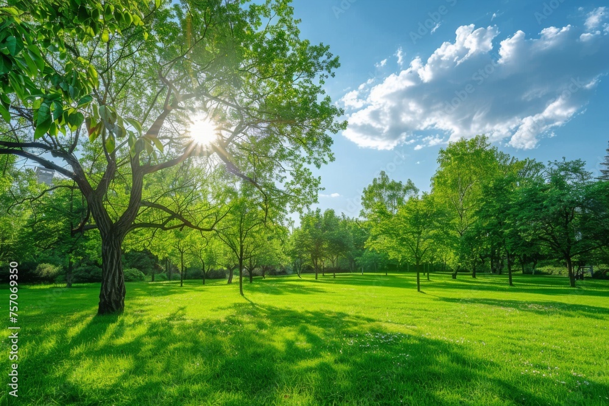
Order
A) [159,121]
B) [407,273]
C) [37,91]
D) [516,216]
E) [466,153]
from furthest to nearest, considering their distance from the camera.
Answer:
[407,273] → [466,153] → [516,216] → [159,121] → [37,91]

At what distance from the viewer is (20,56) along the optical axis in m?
2.01

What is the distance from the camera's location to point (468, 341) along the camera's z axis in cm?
714

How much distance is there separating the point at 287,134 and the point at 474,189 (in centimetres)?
4016

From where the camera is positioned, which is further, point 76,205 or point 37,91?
point 76,205

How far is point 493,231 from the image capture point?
32.3m

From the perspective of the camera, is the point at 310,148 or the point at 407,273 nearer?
the point at 310,148

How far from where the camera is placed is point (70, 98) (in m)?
2.16

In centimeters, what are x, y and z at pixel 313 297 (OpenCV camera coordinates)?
(68, 728, 2058)

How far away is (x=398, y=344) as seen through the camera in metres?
6.71

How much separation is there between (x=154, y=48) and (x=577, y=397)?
582 inches

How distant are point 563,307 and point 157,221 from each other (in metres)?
24.4

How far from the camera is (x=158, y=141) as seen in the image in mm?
1901

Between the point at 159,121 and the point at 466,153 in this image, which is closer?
the point at 159,121

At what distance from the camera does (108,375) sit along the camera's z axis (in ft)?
15.4

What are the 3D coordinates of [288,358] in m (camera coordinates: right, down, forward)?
(-0.34, 3.29, 5.66)

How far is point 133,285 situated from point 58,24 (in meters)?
37.6

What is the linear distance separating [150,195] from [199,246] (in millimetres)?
20816

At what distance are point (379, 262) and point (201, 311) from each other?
5367 cm

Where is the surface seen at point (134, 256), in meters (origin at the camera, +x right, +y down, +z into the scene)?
(-31.78, 10.00, 49.84)

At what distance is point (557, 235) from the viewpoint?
2830cm

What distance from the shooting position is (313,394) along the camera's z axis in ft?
13.7

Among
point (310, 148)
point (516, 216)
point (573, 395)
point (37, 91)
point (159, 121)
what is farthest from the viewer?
point (516, 216)
